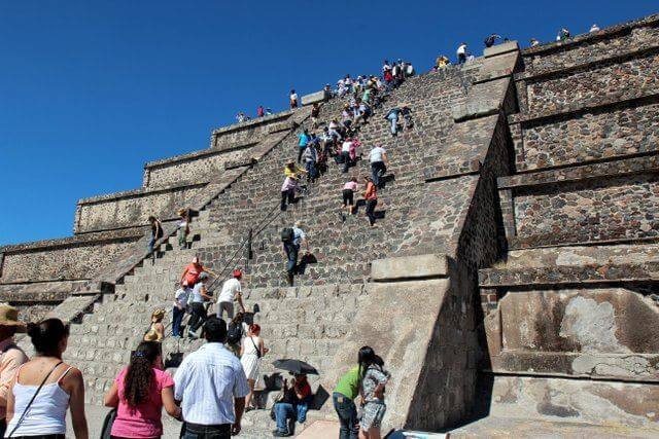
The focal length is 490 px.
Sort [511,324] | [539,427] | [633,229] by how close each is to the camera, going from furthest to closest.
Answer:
[633,229] → [511,324] → [539,427]

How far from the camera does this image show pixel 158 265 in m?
12.1

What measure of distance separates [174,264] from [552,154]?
9.06 meters

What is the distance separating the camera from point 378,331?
5.94m

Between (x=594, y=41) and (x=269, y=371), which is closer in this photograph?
(x=269, y=371)

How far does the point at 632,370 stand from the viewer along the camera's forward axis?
6.25m

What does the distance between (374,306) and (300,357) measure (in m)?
1.67

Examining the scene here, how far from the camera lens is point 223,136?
25.2 m

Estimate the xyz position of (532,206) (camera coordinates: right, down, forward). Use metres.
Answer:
(3.91, -0.26, 9.45)

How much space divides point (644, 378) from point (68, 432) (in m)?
7.39

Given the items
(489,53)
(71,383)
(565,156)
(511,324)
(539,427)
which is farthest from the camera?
(489,53)

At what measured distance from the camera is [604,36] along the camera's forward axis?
14586mm

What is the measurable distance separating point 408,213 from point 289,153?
7.06 metres

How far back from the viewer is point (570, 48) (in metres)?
15.0

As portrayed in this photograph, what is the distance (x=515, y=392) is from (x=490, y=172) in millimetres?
4167

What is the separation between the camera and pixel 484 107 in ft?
35.3

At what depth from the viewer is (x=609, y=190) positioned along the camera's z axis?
8906mm

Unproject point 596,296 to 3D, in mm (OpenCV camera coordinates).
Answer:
(3653, 1056, 6715)

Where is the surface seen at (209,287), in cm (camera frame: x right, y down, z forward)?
(-258, 146, 1056)

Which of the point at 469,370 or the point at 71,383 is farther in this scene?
the point at 469,370

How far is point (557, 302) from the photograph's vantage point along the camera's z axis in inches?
273

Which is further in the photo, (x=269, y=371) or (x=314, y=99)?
(x=314, y=99)

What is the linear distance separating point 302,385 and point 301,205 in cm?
720
